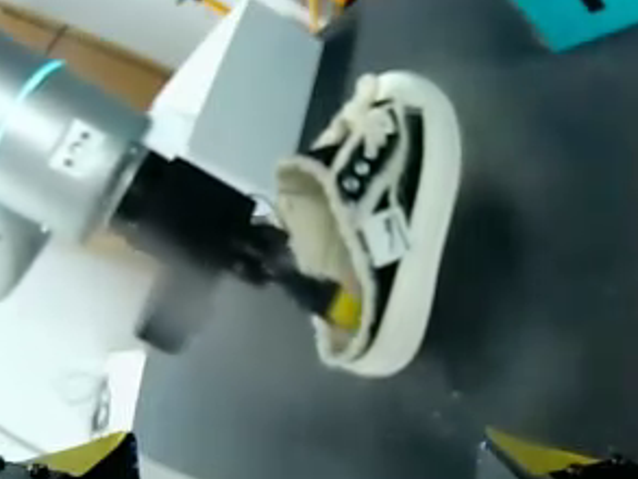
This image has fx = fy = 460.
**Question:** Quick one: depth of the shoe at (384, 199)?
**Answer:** 32.3 centimeters

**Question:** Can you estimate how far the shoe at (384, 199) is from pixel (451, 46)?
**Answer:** 21.2 centimeters

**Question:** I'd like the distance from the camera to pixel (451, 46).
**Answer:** 42.2 centimeters

